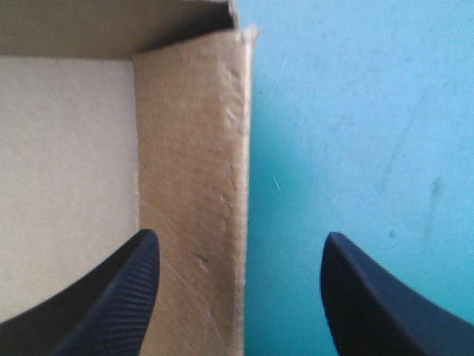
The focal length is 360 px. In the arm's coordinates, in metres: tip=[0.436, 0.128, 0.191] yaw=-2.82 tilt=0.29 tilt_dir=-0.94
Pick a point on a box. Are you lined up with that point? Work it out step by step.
Box: pixel (126, 94)
Where the gripper would land: (252, 198)
Gap right in the picture ≈ -0.076 m
Gap up in the picture ≈ 0.062 m
Picture right, in the arm's axes = (cos(yaw), sin(yaw)) = (cos(-2.82), sin(-2.82)) = (-0.949, -0.316)
Picture up, in the arm's axes = (-sin(yaw), cos(yaw)) = (0.316, -0.949)
Move = gap right × picture right + gap up × picture up = -0.076 × (-0.949, -0.316) + 0.062 × (0.316, -0.949) = (0.092, -0.035) m
Target = tip + move = (0.436, 0.128) + (0.092, -0.035) = (0.528, 0.093) m
Distance to move = √(0.092² + (-0.035)²) = 0.098 m
Lined up (within 0.02 m)? 0.098 ≥ 0.02, so no
